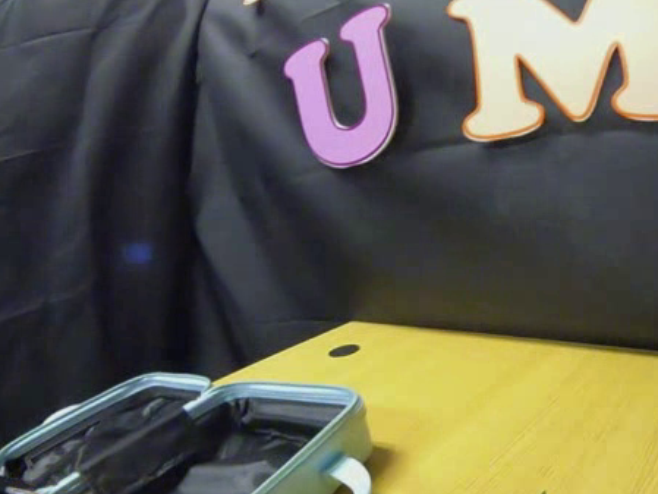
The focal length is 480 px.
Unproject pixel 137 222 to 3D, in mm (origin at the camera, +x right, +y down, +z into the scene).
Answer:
(-480, -98, 1099)

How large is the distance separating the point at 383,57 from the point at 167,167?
0.65m

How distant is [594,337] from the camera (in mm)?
564

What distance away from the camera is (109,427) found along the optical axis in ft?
1.95

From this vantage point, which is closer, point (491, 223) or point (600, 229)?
point (600, 229)

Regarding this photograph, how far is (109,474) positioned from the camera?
1.329ft

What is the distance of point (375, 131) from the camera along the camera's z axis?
0.77 metres

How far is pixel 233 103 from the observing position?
3.511 ft

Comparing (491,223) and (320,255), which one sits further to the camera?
(320,255)

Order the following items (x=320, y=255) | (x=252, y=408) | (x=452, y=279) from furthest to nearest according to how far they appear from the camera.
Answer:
(x=320, y=255) → (x=452, y=279) → (x=252, y=408)

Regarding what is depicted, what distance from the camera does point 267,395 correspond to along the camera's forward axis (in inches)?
20.55

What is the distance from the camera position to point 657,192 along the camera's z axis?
47.8 cm

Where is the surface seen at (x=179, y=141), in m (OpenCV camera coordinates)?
(-0.410, -0.330, 1.180)

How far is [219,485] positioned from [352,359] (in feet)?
1.23

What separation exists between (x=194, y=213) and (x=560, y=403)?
1.01 meters

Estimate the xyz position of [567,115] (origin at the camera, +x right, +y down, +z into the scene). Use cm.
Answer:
(29.2, -21.7, 55.2)

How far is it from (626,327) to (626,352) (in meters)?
0.04

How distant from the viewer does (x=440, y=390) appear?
549 millimetres

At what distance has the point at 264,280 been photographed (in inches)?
43.23

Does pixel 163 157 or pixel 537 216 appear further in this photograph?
pixel 163 157

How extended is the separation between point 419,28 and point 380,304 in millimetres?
563

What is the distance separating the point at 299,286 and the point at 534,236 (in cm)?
54.2

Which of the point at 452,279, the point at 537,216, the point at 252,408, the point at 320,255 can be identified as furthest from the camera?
the point at 320,255
